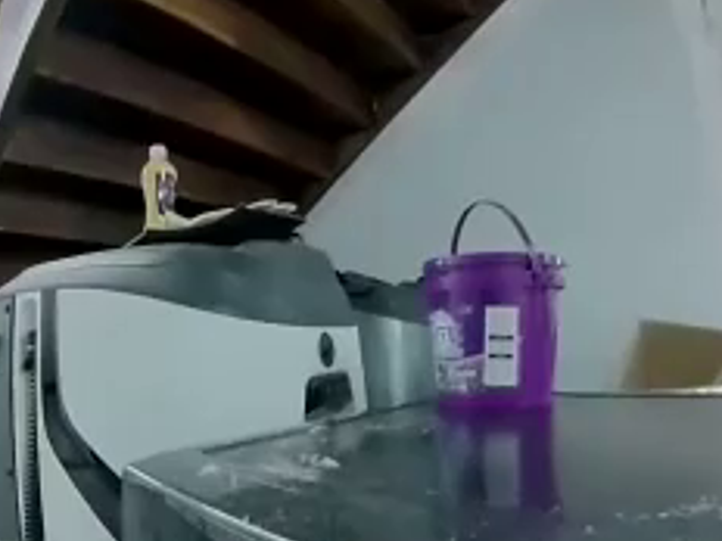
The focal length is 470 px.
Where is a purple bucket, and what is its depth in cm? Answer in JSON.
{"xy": [490, 303], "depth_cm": 47.7}
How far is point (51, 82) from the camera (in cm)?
104.5
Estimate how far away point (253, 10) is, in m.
1.246
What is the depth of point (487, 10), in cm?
146.5
